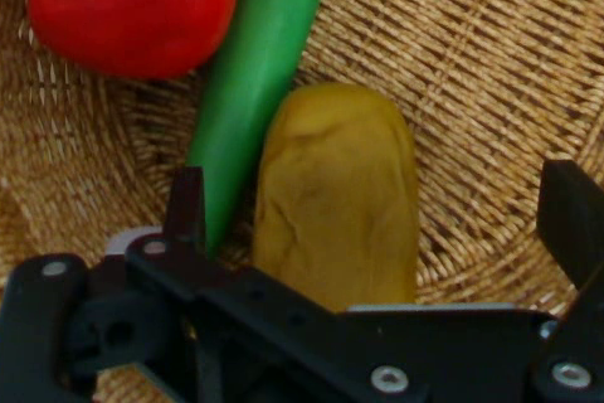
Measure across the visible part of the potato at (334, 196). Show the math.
Physical size ≈ 4.5 cm
Edge pixels: (256, 194), (418, 200)
Size in the image = √((418 - 256)² + (200 - 194)²) = 162 px
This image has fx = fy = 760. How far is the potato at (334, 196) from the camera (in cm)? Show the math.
Distance = focal length · physical size / size in the image = 760 · 4.5 / 162 = 21.1 cm
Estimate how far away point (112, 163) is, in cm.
25.8
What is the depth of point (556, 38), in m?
0.273
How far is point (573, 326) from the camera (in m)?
0.104
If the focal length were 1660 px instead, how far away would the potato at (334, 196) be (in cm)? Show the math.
Distance = focal length · physical size / size in the image = 1660 · 4.5 / 162 = 46.1 cm
